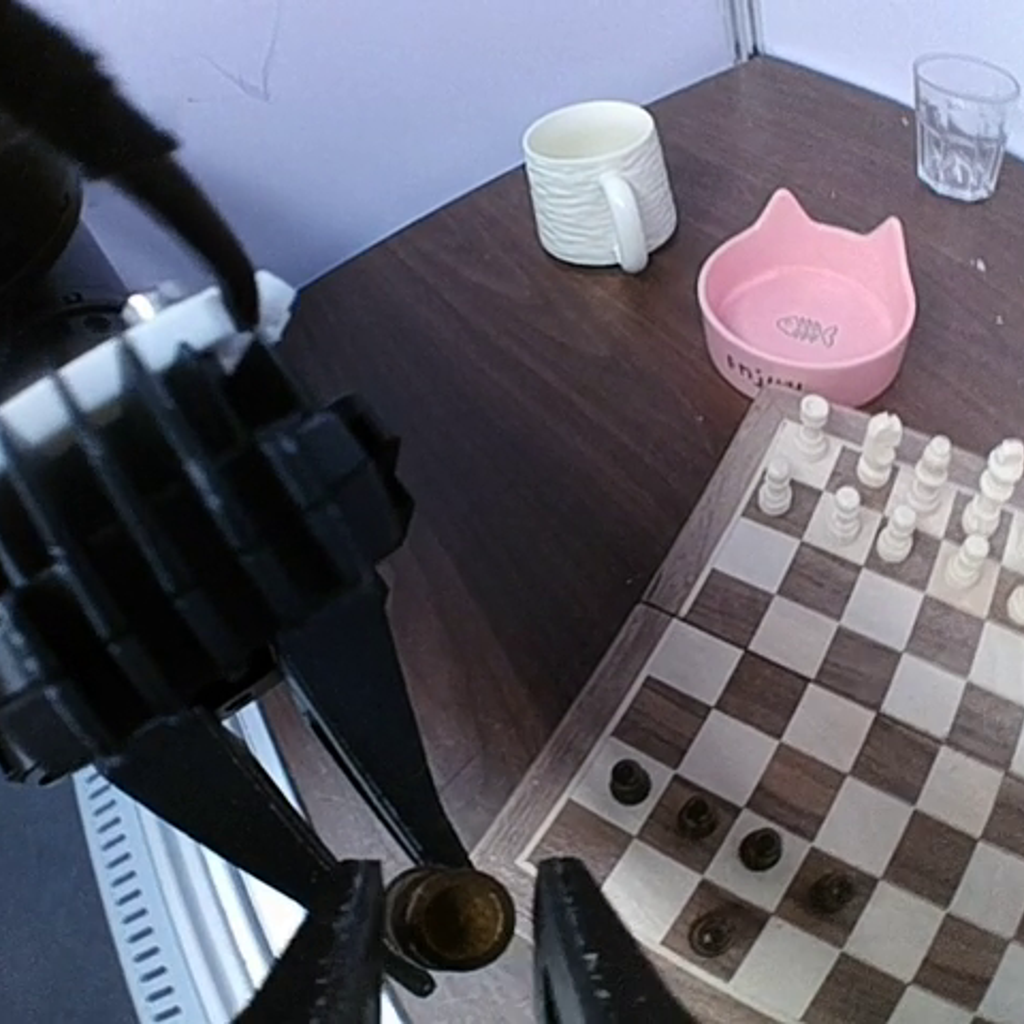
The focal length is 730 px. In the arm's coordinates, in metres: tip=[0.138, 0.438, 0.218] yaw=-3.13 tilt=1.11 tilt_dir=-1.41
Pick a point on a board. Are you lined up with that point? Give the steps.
Board: pixel (860, 709)
Going straight down, the gripper lands at: (460, 893)
Gap right in the picture ~ 0.109 m
Gap up in the picture ~ 0.074 m
Picture right, in the arm's axes = (cos(yaw), sin(yaw)) = (cos(-3.13), sin(-3.13)) = (-1.000, -0.012)
Picture up, in the arm's axes = (-sin(yaw), cos(yaw)) = (0.012, -1.000)
Move = gap right * picture right + gap up * picture up = 0.109 * (-1.000, -0.012) + 0.074 * (0.012, -1.000) = (-0.108, -0.075) m
Goal = tip + move = (0.138, 0.438) + (-0.108, -0.075) = (0.030, 0.363) m
Distance to move = sqrt((-0.108)**2 + (-0.075)**2) = 0.131 m
Lined up (within 0.02 m)? 0.131 >= 0.02, so no
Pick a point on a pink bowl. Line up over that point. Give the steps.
Pink bowl: pixel (809, 304)
Going straight down, the gripper lands at: (460, 893)
Gap right in the picture ~ 0.170 m
Gap up in the picture ~ 0.321 m
Picture right, in the arm's axes = (cos(yaw), sin(yaw)) = (cos(-3.13), sin(-3.13)) = (-1.000, -0.012)
Picture up, in the arm's axes = (-sin(yaw), cos(yaw)) = (0.012, -1.000)
Move = gap right * picture right + gap up * picture up = 0.170 * (-1.000, -0.012) + 0.321 * (0.012, -1.000) = (-0.166, -0.323) m
Goal = tip + move = (0.138, 0.438) + (-0.166, -0.323) = (-0.028, 0.115) m
Distance to move = sqrt((-0.166)**2 + (-0.323)**2) = 0.363 m
Already lined up (within 0.02 m)? 0.363 >= 0.02, so no
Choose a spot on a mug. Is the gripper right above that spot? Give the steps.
Mug: pixel (596, 161)
Going straight down, the gripper lands at: (460, 893)
Gap right in the picture ~ 0.065 m
Gap up in the picture ~ 0.404 m
Picture right, in the arm's axes = (cos(yaw), sin(yaw)) = (cos(-3.13), sin(-3.13)) = (-1.000, -0.012)
Picture up, in the arm's axes = (-sin(yaw), cos(yaw)) = (0.012, -1.000)
Move = gap right * picture right + gap up * picture up = 0.065 * (-1.000, -0.012) + 0.404 * (0.012, -1.000) = (-0.060, -0.405) m
Goal = tip + move = (0.138, 0.438) + (-0.060, -0.405) = (0.078, 0.033) m
Distance to move = sqrt((-0.060)**2 + (-0.405)**2) = 0.409 m
Lined up (within 0.02 m)? 0.409 >= 0.02, so no
